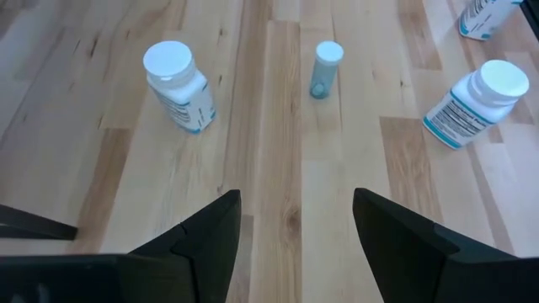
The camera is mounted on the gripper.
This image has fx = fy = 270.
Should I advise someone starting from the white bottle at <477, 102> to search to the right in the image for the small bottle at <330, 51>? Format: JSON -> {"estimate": "no"}
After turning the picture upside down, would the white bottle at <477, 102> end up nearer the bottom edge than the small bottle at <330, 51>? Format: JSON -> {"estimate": "no"}
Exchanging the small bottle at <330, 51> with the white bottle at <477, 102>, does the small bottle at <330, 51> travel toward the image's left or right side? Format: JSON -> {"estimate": "right"}
